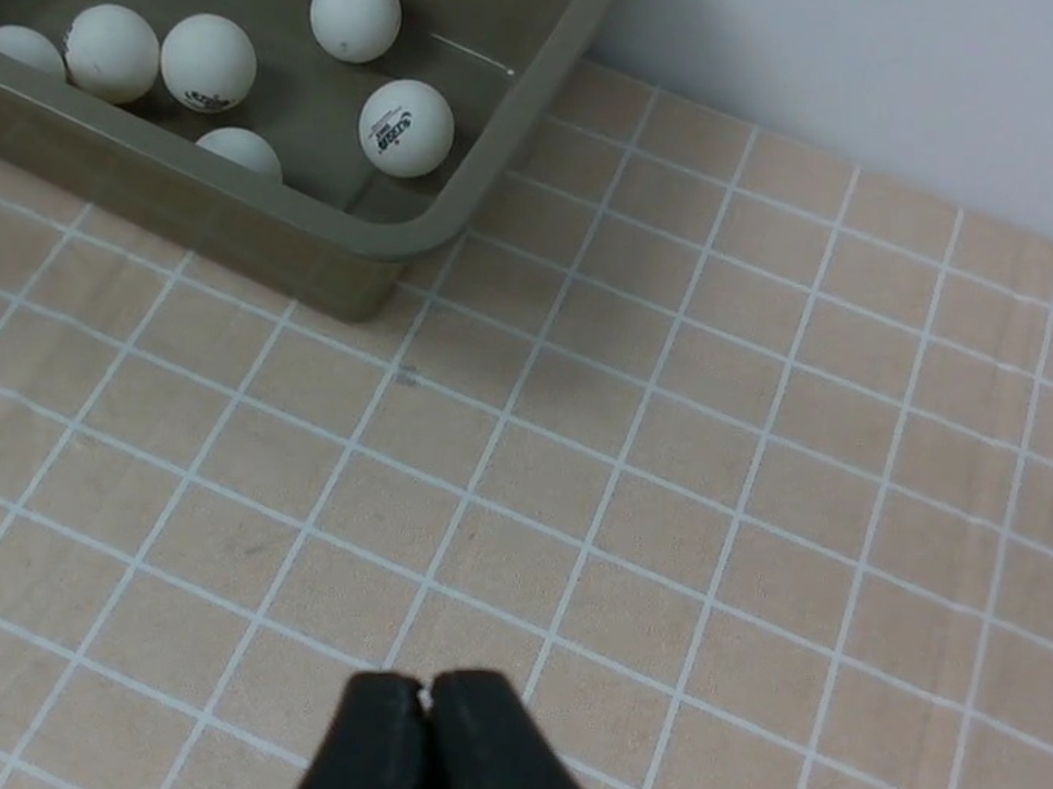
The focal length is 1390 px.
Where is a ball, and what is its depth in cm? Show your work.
Position in the image: (108, 40)
Edge pixels: (68, 30), (157, 74)
Apparent size = √((157 − 68)² + (74 − 30)²) = 99 px
Real size ≈ 4.0 cm
Distance = focal length × real size ÷ apparent size = 1390 × 4.0 ÷ 99 = 56.2 cm
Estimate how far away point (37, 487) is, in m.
0.502
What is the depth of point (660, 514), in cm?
52.2
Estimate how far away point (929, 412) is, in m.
0.560
